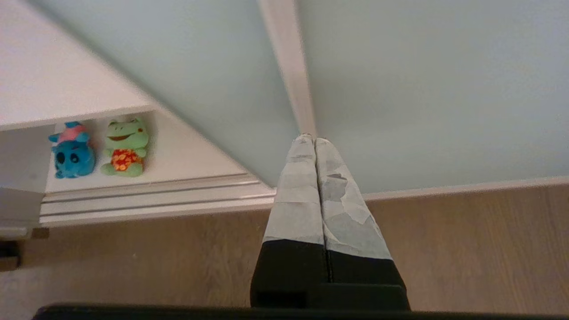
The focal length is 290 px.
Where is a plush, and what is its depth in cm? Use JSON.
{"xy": [127, 137], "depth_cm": 87.4}
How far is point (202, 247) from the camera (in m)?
0.92
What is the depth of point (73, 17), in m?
0.18
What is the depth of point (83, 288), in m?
0.93
